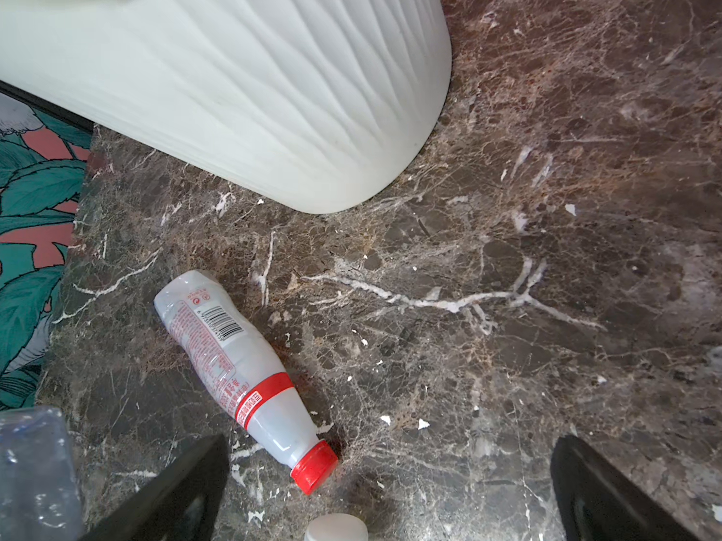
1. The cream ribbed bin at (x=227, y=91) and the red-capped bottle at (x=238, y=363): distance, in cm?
About 17.4 cm
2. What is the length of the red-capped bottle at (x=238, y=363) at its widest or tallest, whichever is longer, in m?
About 0.200 m
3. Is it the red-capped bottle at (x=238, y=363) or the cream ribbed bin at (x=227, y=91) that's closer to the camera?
The cream ribbed bin
